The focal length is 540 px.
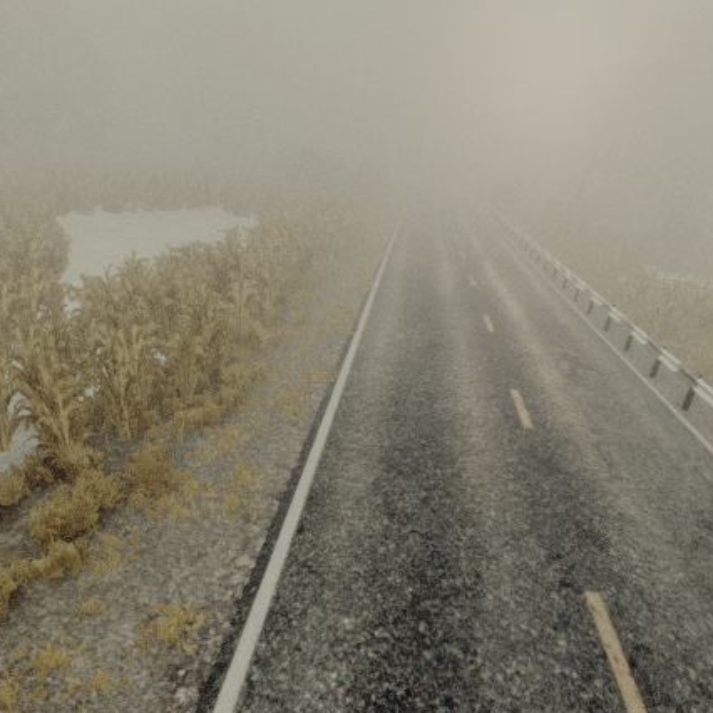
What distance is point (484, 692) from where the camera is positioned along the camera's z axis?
4643 mm

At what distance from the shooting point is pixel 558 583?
19.9ft

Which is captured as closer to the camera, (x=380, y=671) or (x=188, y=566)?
(x=380, y=671)

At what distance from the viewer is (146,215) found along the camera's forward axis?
103 feet

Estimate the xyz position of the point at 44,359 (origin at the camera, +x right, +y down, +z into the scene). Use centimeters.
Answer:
(-491, 6, 841)

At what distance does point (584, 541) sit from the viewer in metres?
6.85

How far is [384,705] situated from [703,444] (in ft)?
29.0

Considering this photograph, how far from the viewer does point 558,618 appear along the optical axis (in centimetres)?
555

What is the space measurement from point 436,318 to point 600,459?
301 inches

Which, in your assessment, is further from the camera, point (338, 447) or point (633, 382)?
point (633, 382)

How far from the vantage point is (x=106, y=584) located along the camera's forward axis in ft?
18.4

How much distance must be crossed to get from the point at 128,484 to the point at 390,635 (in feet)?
13.9

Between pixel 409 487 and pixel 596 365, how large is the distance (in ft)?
27.4

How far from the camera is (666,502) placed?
803cm

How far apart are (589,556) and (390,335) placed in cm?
836

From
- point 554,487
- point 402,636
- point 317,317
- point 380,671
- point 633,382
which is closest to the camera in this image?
point 380,671

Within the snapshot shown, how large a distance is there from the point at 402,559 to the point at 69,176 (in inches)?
1152

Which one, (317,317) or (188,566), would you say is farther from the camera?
(317,317)

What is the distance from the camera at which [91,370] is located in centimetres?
773

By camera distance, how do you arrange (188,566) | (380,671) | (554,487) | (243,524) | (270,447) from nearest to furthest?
(380,671) → (188,566) → (243,524) → (554,487) → (270,447)
